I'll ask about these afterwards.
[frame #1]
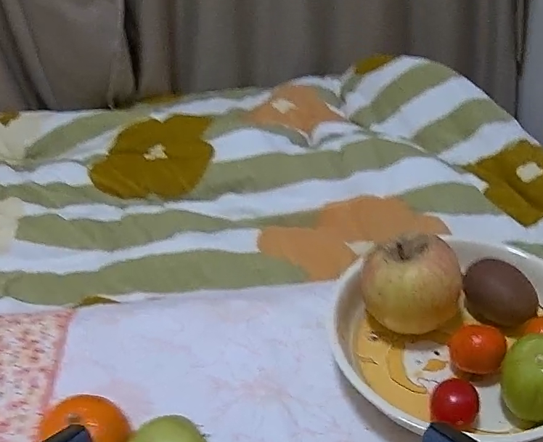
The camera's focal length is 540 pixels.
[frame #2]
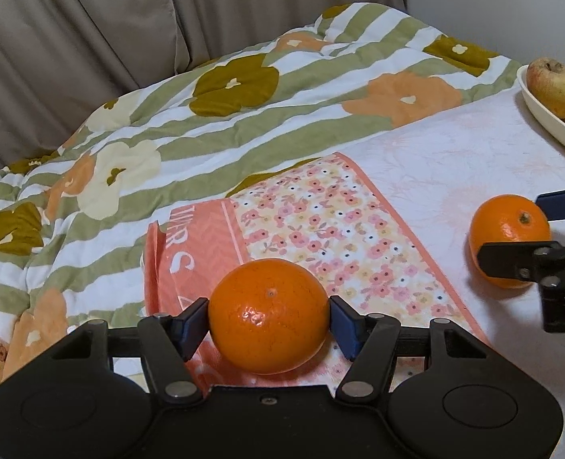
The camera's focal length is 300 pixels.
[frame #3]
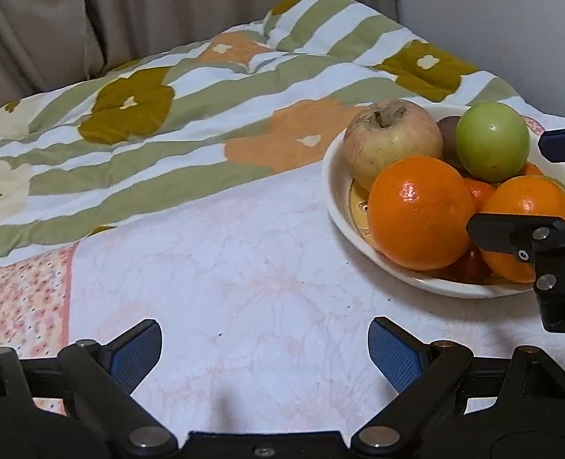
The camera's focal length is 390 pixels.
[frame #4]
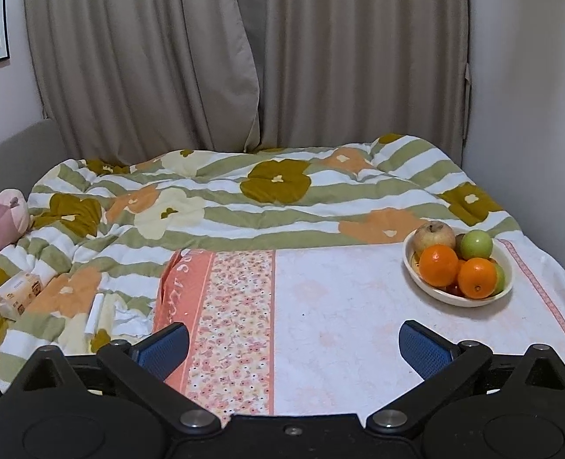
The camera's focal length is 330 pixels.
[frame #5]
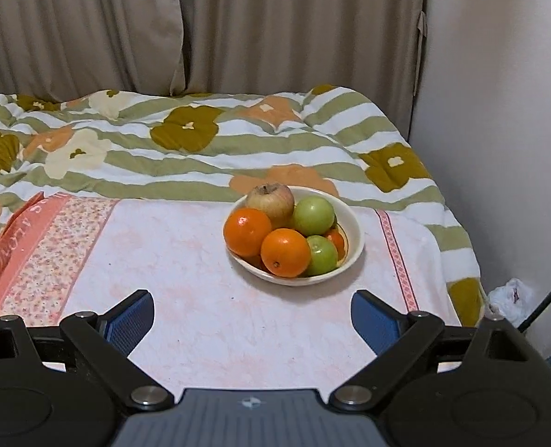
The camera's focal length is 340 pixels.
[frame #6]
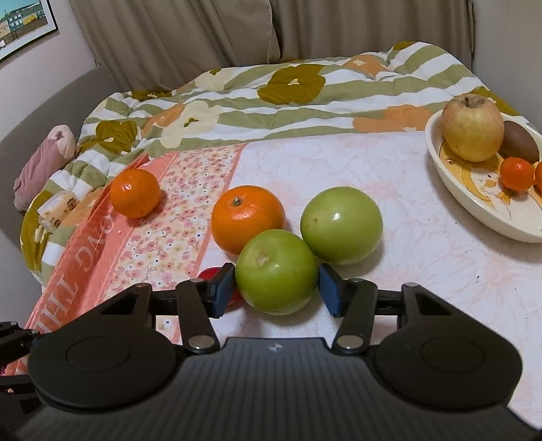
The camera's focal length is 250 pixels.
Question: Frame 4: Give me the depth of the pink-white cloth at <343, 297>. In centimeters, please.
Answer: 47.4

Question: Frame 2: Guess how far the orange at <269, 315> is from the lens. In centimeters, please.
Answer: 12.3

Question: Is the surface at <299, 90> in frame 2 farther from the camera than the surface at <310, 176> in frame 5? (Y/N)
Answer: N

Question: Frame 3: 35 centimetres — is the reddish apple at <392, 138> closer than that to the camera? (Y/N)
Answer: Y

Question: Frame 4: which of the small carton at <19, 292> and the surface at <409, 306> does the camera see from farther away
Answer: small carton at <19, 292>

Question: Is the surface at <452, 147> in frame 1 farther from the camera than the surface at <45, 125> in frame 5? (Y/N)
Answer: N

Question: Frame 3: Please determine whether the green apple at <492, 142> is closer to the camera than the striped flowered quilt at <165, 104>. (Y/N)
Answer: Y

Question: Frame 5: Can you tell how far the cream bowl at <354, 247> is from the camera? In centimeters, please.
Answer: 48.3

